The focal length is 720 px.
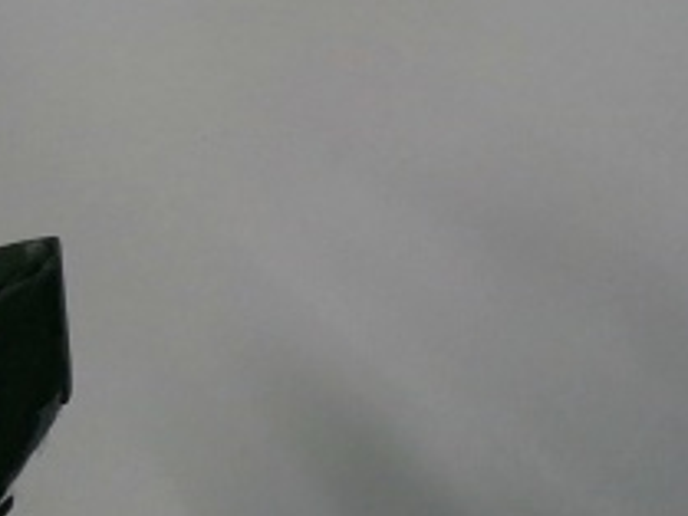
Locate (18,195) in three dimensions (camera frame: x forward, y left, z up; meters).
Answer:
(0.244, 0.112, 0.022)

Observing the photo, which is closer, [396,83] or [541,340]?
[541,340]

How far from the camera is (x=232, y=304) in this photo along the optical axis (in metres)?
0.20

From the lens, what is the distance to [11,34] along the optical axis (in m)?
0.30

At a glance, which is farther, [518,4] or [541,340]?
[518,4]

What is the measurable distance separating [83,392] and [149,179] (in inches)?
2.86

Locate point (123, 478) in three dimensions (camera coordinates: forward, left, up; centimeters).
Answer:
(17.7, 5.4, -5.3)

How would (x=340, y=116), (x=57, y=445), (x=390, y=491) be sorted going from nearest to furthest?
(x=390, y=491)
(x=57, y=445)
(x=340, y=116)

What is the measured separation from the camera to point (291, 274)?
19.6 centimetres

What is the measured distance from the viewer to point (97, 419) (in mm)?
188

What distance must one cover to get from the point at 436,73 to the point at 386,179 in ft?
0.14

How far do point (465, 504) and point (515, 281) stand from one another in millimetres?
54

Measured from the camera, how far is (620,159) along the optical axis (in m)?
0.19

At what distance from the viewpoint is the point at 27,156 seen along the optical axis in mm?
254

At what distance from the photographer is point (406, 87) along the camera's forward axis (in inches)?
8.79

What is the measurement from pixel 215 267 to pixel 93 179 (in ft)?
0.21

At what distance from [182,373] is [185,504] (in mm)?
34

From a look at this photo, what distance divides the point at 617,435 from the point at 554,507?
0.02 metres

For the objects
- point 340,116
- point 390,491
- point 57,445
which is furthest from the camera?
point 340,116

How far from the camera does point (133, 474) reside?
0.18 meters

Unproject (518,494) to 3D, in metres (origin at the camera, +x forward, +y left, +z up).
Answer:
(0.151, -0.036, -0.048)

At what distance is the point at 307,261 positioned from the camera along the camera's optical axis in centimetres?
19.7
